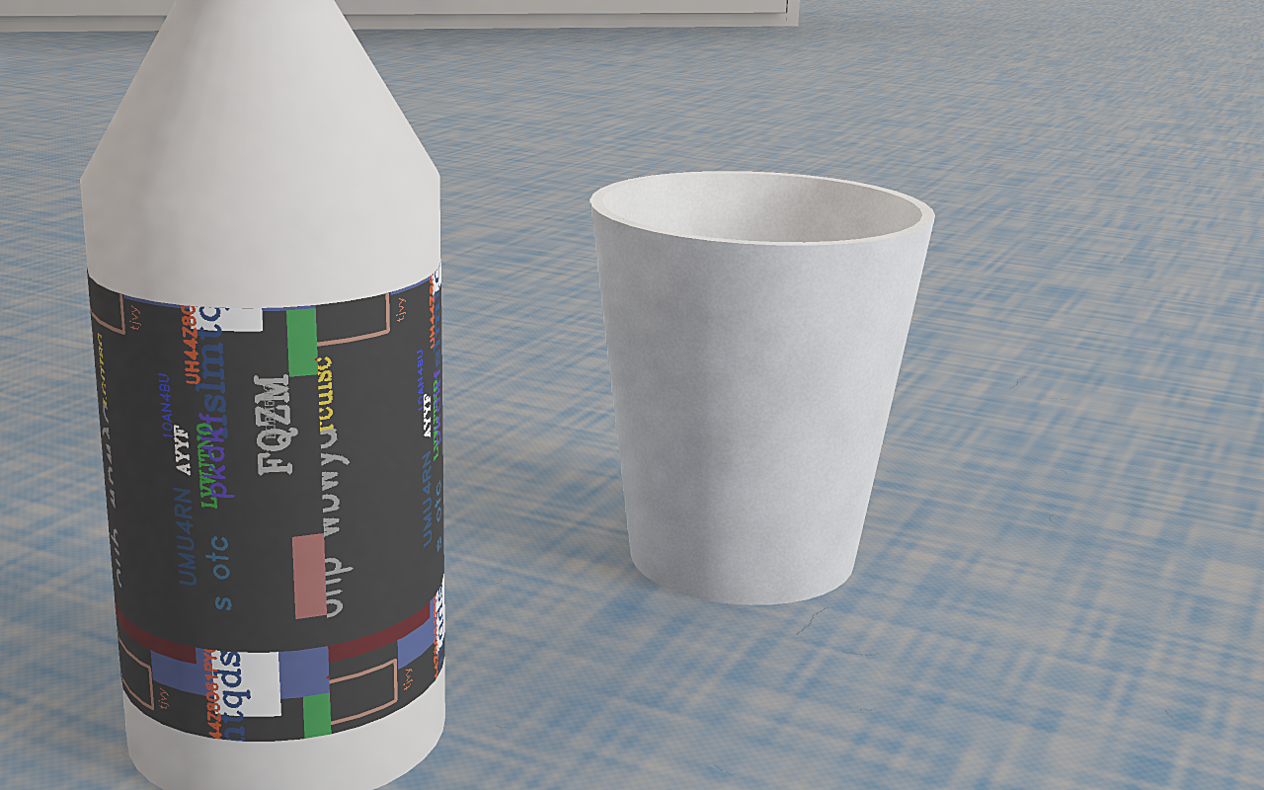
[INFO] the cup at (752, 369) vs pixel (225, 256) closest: Pixel (225, 256).
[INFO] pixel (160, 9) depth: 57.5 inches.
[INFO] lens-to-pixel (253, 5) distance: 10.8 inches.
